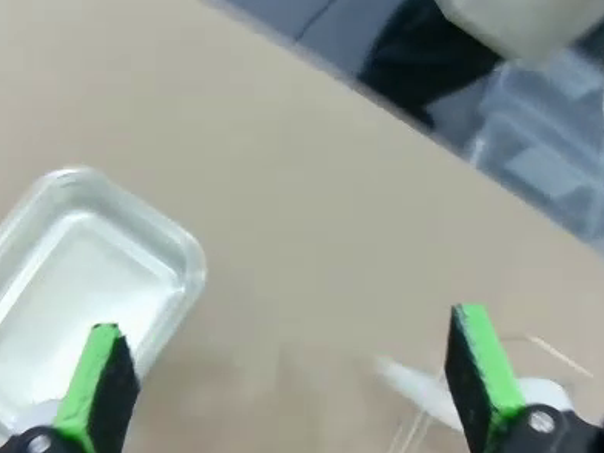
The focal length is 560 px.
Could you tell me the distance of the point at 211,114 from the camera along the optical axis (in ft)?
1.53

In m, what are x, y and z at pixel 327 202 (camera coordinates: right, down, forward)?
(0.021, -0.020, 0.470)

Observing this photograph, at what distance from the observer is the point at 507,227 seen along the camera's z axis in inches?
20.23

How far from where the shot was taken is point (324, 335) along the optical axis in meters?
0.43

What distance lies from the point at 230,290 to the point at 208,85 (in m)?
0.18

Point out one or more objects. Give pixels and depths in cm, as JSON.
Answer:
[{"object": "tan table", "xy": [275, 133], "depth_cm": 47.8}, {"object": "empty steel container", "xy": [43, 288], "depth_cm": 38.5}]

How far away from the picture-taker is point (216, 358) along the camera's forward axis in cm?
40.4

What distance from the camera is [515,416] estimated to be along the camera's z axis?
0.09m

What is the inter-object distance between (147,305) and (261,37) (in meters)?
0.27

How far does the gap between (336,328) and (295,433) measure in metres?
0.09

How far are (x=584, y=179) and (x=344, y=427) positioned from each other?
1.59 metres

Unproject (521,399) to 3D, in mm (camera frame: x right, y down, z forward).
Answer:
(42, 33, 98)

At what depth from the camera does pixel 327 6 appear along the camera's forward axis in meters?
1.70

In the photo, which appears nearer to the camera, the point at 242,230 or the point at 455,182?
the point at 242,230

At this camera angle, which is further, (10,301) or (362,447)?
(362,447)

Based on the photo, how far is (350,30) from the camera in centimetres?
169.4

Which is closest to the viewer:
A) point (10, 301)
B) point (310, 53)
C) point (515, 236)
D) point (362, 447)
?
point (10, 301)

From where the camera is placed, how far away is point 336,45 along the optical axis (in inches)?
65.17
